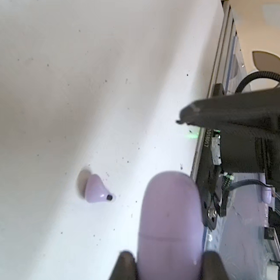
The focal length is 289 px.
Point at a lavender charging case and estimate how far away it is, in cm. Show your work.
Position in the image: (170, 226)
Endpoints: (136, 252), (201, 256)
Span in pixels = √((201 - 136)² + (256 - 252)²) = 65 px
Actual span ≈ 1.9 cm
Depth = focal length × actual span / span in pixels = 289 × 1.9 / 65 = 8.4 cm
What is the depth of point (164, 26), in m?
0.305
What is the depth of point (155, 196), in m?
0.092
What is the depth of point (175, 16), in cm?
33.3
